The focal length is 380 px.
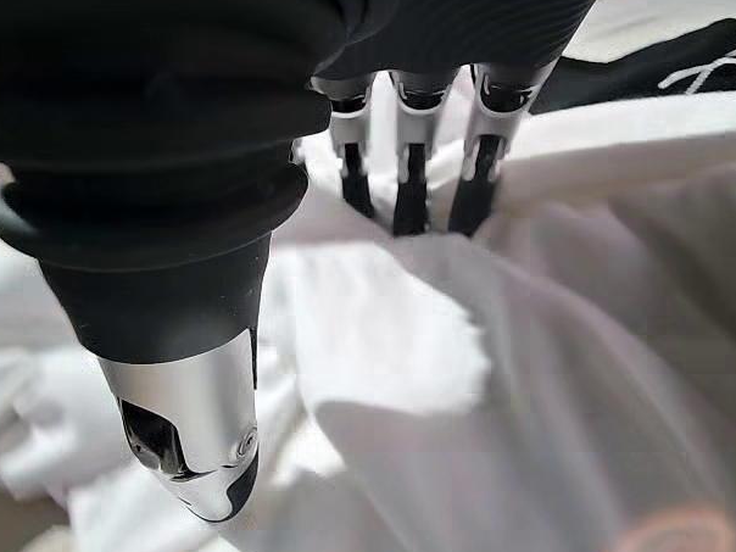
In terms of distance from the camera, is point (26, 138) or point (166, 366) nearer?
point (26, 138)

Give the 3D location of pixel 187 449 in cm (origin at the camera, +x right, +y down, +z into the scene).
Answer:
(-3.3, 3.1, 6.8)

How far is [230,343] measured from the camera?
0.209ft

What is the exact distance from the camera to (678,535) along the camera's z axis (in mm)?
83

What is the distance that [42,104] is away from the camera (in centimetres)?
3.6

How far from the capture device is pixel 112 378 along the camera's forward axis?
62 millimetres

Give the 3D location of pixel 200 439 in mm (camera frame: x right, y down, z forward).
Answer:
(-30, 30, 68)

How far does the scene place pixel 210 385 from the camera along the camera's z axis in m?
0.065

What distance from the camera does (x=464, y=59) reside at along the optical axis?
0.079 m

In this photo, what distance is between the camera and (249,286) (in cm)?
6.1

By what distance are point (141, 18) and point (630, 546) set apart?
0.122 metres

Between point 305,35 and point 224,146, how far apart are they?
1.6 cm

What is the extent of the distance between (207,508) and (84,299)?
2.13 inches

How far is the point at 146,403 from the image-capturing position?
0.205 feet

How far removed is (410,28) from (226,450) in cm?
8.5

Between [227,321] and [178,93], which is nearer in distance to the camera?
[178,93]

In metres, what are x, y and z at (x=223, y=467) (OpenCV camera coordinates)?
(-0.029, 0.038, 0.075)

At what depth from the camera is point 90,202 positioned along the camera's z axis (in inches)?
1.73
